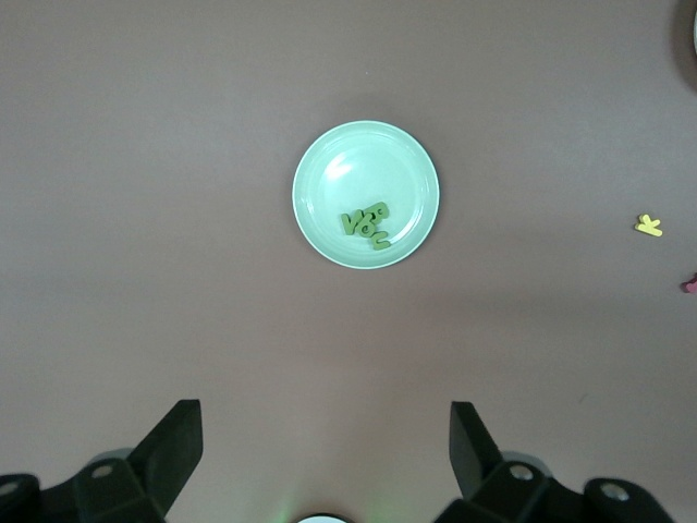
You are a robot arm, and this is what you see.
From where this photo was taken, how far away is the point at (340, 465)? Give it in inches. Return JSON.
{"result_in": 27.1}

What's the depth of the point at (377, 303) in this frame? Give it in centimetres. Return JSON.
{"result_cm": 62.9}

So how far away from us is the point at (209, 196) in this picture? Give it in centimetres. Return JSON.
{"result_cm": 61.5}

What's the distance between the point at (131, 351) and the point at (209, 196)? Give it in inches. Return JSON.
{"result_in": 11.3}

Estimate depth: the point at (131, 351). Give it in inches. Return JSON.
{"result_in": 26.5}

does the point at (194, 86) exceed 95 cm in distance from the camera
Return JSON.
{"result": false}

